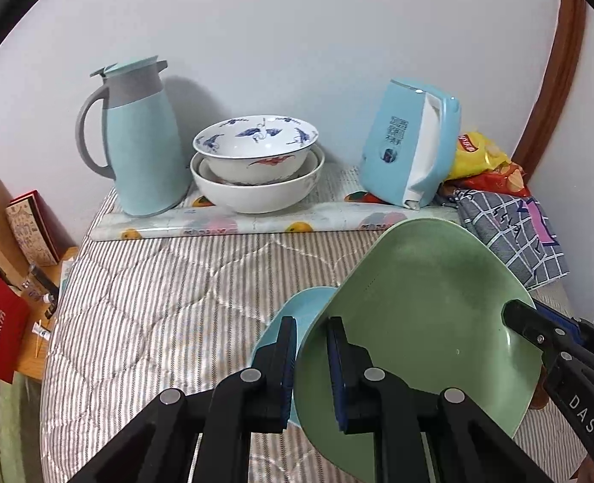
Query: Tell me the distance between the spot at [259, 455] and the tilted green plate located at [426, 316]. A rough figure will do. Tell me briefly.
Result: My estimate is 19 cm.
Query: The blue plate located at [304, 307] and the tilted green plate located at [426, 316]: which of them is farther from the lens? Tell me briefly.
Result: My answer is the blue plate.
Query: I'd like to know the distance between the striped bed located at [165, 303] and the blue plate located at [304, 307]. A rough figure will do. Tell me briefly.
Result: Straight line: 16 cm.
